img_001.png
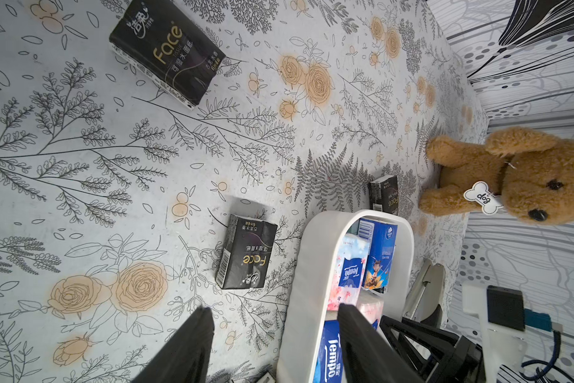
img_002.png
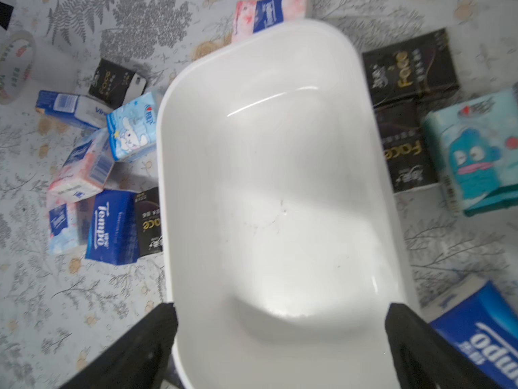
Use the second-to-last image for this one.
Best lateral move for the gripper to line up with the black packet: left.
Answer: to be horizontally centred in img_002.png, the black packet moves left.
